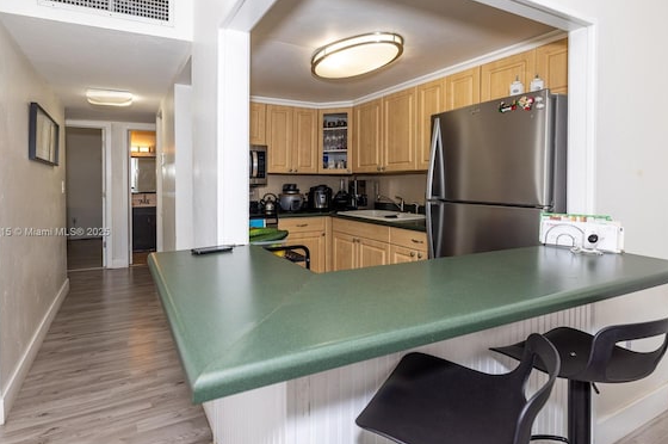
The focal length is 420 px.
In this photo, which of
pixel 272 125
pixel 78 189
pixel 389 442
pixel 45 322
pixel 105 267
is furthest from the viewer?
pixel 78 189

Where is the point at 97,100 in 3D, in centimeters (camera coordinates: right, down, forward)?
(-217, -111, 394)

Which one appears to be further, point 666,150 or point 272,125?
point 272,125

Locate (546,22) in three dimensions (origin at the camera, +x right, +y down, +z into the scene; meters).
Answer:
(0.90, -0.84, 1.80)

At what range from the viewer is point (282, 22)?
8.15ft

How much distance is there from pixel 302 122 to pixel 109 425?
3391mm

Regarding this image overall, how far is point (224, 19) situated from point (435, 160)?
1.62 m

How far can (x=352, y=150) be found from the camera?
15.4 feet

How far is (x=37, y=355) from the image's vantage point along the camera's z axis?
9.88ft

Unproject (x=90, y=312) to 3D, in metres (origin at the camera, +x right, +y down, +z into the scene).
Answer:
(-2.33, 0.86, 4.05)

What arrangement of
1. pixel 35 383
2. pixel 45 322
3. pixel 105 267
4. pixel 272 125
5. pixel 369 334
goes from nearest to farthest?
pixel 369 334, pixel 35 383, pixel 45 322, pixel 272 125, pixel 105 267

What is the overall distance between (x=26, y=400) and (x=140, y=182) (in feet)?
17.9

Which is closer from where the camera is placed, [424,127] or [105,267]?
[424,127]

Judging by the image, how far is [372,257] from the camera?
3.84 metres

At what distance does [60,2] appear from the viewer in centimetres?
224

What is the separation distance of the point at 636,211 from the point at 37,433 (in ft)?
10.3

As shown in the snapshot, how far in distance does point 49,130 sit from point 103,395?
2.27 m

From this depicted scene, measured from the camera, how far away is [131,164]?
261 inches

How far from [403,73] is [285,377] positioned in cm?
336

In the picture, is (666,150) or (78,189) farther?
(78,189)

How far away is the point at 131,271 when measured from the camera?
590 centimetres

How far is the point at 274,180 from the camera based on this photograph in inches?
197

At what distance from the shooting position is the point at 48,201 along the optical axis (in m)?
3.63
